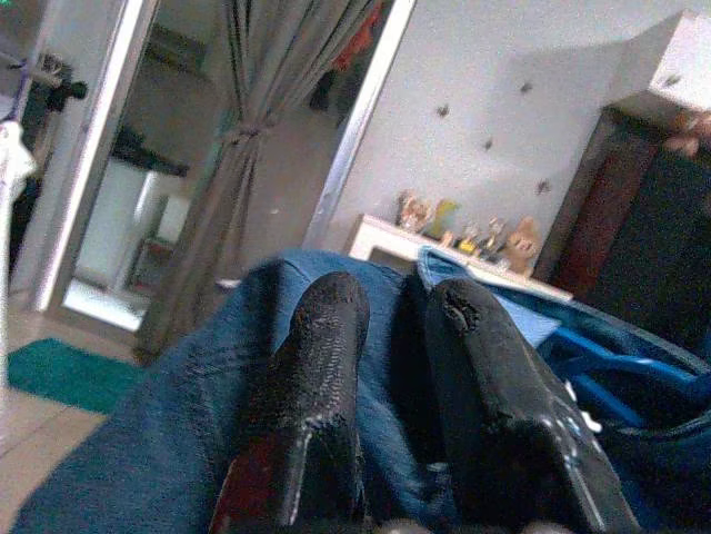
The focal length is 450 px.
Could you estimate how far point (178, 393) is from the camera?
0.13 meters

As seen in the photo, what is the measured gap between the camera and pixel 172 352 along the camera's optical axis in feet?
0.49

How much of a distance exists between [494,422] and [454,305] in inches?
0.99

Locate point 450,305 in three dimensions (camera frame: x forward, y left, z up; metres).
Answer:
(0.082, -0.017, -0.007)

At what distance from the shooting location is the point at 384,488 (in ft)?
0.34

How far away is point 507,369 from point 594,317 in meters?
0.19

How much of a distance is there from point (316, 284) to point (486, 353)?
0.04 metres

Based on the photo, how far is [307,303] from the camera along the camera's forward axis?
0.267 feet

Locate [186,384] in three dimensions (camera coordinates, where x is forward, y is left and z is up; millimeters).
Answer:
(134, 51, -35)

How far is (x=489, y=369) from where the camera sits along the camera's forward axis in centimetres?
6.5

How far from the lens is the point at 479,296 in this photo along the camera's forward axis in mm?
82

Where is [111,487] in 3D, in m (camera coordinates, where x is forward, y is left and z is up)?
(0.112, 0.062, -0.055)

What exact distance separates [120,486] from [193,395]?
28mm

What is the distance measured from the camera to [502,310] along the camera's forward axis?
0.254 feet

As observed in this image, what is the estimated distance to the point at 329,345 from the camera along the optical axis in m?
0.07

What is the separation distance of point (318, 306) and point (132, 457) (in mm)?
78

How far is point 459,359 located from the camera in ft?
0.23
